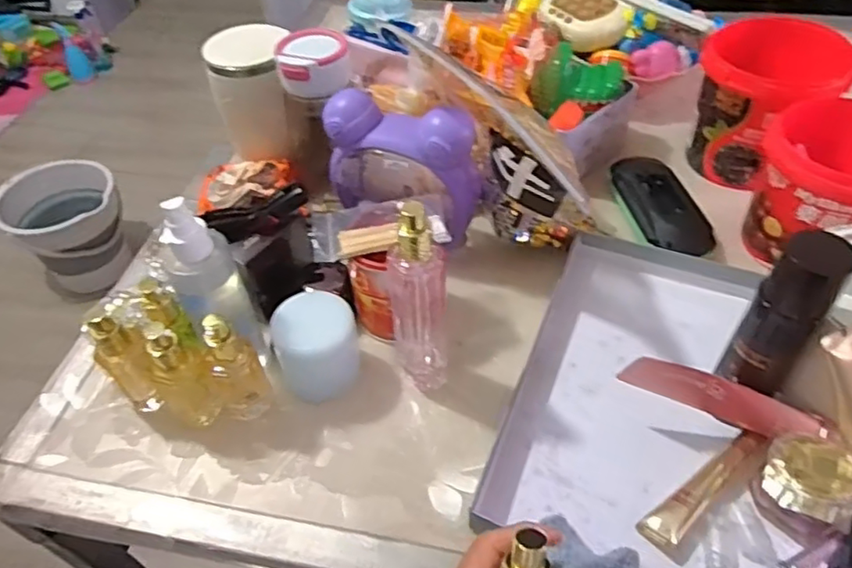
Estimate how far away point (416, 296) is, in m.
0.434
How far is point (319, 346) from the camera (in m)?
0.463
